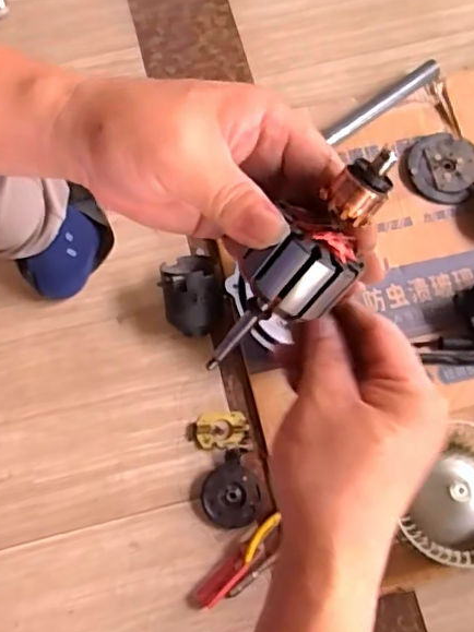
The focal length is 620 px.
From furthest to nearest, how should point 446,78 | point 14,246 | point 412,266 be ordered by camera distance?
point 446,78
point 412,266
point 14,246

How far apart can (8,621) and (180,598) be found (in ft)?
0.641

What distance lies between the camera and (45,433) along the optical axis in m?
0.759

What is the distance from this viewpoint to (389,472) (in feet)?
0.858

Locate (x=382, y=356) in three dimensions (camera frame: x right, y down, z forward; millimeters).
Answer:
(66, 18, 286)

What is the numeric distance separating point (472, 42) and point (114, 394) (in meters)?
0.754

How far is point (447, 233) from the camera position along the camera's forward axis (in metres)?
0.837

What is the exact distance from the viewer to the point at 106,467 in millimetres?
748

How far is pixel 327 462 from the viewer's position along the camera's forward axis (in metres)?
0.263

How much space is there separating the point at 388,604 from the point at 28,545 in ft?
1.348

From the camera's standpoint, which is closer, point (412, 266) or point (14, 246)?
point (14, 246)

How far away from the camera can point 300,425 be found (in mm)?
273

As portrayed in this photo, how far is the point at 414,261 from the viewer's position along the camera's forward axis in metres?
0.827

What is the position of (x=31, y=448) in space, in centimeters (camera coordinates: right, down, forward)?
(-25.0, 16.0, 75.4)

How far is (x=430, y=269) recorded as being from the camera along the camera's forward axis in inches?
32.33

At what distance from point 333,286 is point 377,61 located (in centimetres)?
80.5

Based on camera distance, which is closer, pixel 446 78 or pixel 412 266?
pixel 412 266

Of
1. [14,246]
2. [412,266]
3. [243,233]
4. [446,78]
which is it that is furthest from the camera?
[446,78]

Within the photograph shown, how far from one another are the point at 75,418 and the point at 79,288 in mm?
164

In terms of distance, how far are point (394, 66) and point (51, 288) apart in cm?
60.8

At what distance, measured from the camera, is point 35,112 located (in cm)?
27.4

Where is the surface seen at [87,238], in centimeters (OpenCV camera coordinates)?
(-18.4, -9.5, 76.4)
